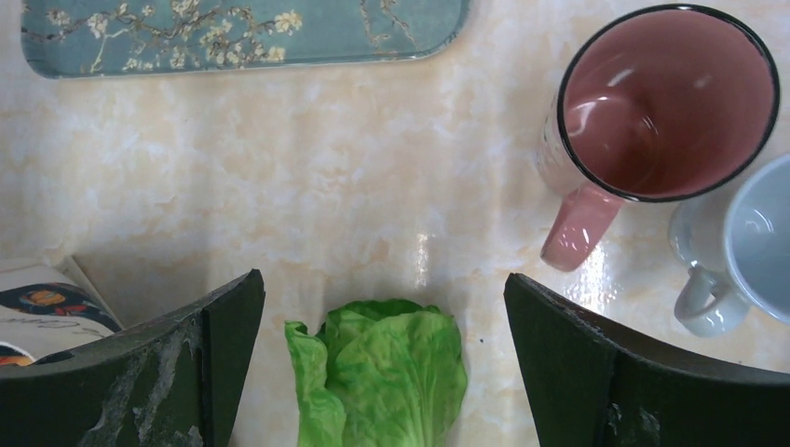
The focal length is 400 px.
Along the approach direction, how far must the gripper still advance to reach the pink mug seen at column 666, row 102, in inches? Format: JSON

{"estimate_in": 4.8}

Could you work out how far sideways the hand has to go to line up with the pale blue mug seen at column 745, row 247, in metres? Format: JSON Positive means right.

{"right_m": 0.226}

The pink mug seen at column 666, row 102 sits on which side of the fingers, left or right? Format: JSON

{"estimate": "right"}

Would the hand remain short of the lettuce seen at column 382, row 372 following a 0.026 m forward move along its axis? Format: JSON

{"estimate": false}

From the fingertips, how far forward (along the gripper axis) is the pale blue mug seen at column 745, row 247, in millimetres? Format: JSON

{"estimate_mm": 71}

